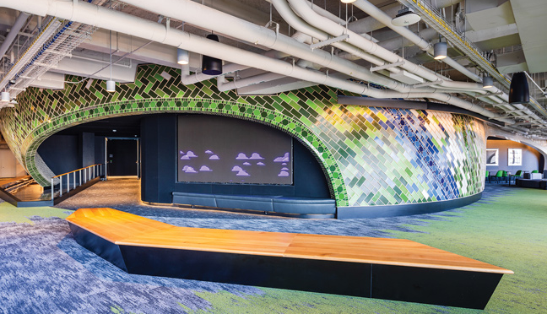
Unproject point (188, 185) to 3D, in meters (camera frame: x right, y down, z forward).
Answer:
(-2.36, 0.78, 9.06)

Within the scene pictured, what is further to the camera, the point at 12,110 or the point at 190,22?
the point at 12,110

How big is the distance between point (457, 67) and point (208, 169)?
6149 mm

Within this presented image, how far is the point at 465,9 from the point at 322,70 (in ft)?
10.9

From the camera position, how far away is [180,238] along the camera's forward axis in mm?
3681

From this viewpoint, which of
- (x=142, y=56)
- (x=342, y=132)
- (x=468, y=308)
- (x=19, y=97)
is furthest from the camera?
(x=19, y=97)

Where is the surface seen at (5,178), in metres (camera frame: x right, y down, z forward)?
(-18.49, 1.48, 21.88)

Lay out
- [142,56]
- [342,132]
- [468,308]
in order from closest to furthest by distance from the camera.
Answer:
[468,308], [142,56], [342,132]

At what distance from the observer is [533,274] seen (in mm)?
4184

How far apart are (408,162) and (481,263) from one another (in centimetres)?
578

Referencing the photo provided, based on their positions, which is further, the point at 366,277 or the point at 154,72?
the point at 154,72

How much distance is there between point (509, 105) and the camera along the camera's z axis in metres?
9.16

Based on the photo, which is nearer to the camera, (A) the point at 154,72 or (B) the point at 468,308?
(B) the point at 468,308

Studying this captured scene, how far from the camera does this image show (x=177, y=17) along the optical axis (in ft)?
10.3

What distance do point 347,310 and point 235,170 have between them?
19.9 ft

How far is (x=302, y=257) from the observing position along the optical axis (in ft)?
10.6

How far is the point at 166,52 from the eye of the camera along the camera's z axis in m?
6.41

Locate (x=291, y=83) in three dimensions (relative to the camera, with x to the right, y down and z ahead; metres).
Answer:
(0.36, -1.52, 6.81)

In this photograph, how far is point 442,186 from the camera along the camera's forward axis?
30.5 feet

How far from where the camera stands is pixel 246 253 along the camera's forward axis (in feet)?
10.9

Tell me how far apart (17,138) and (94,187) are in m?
3.31

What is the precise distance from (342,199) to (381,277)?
468 cm

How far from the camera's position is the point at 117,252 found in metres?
3.95
